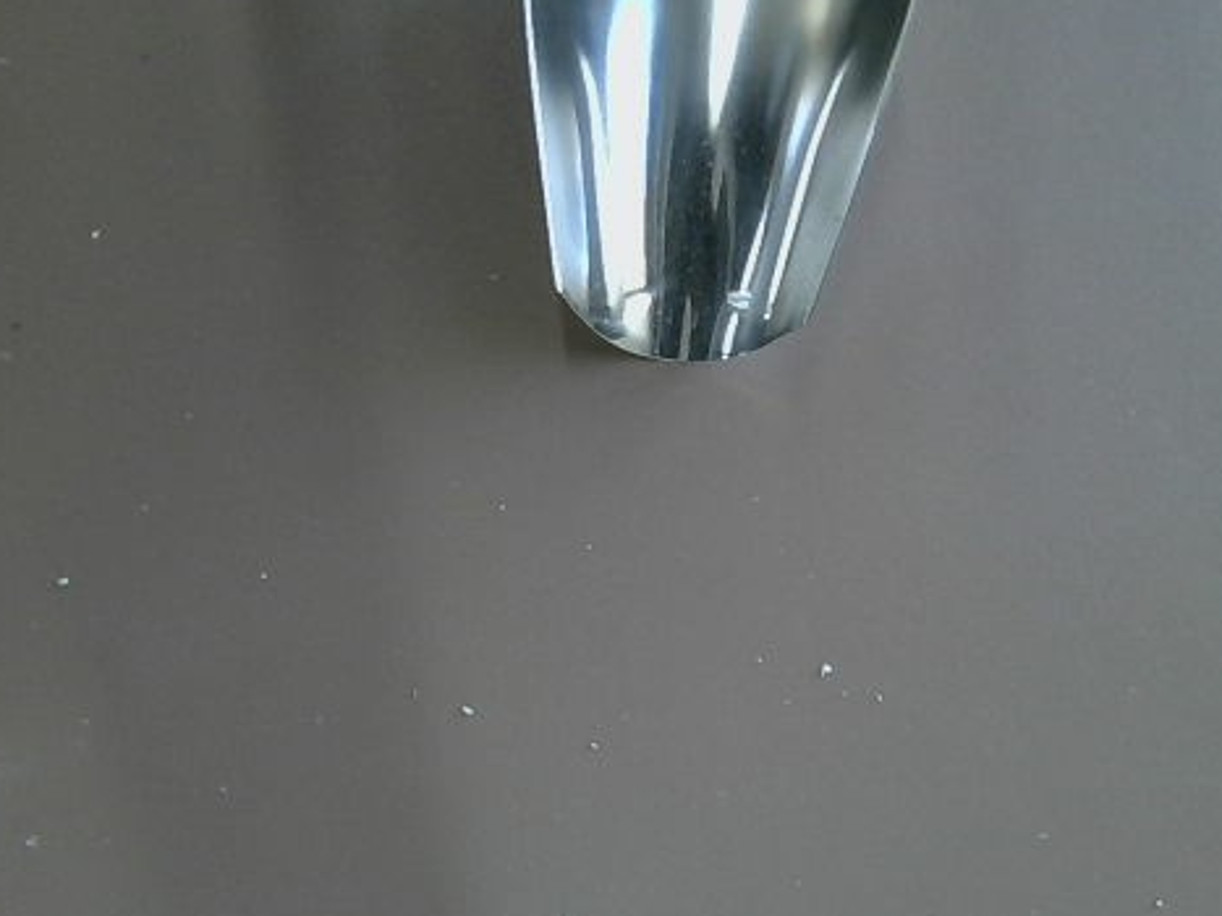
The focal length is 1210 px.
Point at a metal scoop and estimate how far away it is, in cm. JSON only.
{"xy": [713, 82], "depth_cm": 30.5}
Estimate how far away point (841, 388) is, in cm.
33.9
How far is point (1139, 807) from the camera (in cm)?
34.9
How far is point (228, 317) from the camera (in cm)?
33.3
